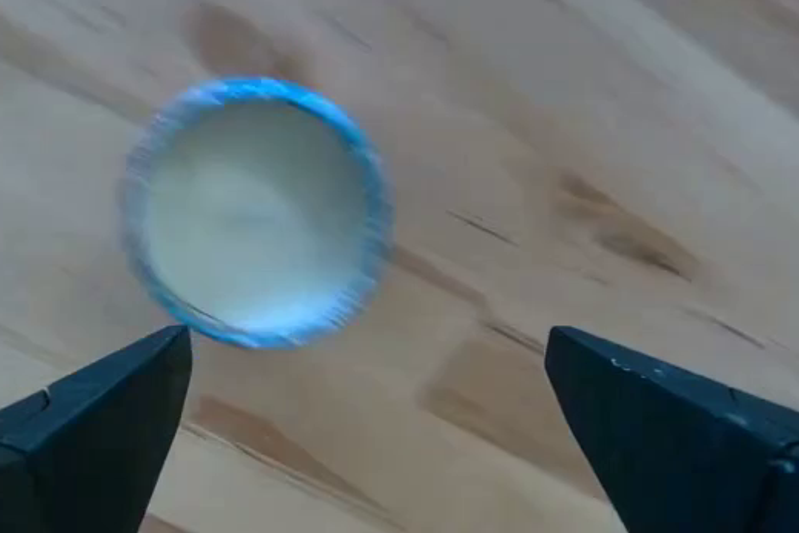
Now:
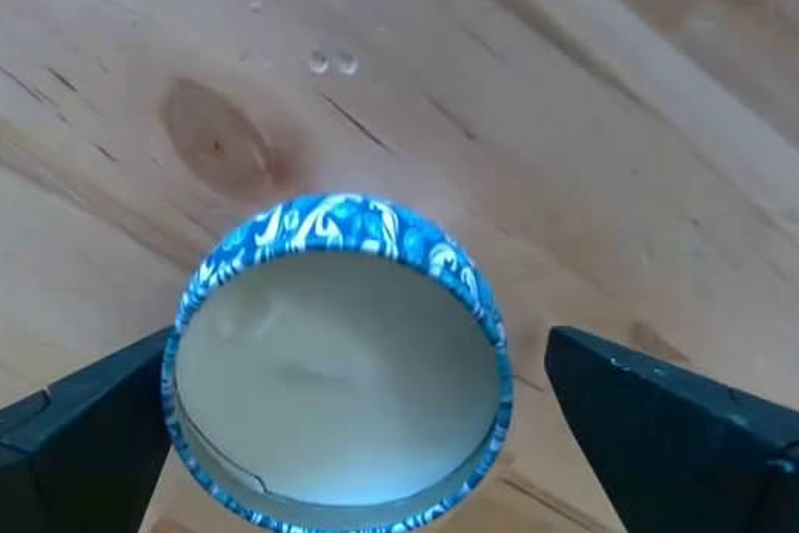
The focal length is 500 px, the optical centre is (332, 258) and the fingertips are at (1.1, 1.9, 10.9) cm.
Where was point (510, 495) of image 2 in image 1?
[492, 336]
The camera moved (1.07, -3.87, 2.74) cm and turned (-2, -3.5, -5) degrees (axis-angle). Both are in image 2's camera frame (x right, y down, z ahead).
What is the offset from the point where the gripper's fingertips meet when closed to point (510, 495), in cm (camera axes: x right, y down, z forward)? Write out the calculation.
Same point in image 1: (492, 336)
Lens distortion: small
Without the rotation = (492, 336) rotated by (2, 3.5, 5) degrees = (519, 335)
Disparity in y = 335 − 495 = -160 px
Pixels from centre = 335 − 258 = 77 px
Depth = (focal length × move down − pixels from centre × move ahead) / disparity = (500 × (-3.87) − 77 × 2.74) / (-160) = (-1935 − 210.98) / (-160) = -2145.98 / (-160) = 13.4 cm
Right of the camera = (x − centre x) × depth / focal length = (510 − 332) × 13.4 / 500 = 4.8 cm
Down from the camera = (y − centre y) × depth / focal length = (495 − 258) × 13.4 / 500 = 6.4 cm
From the fingertips = (right, down, depth) − fingertips = (4.8, 6.4, 13.4) − (1.1, 1.9, 10.9) = (3.7, 4.5, 2.5) cm
Between the fingers? no
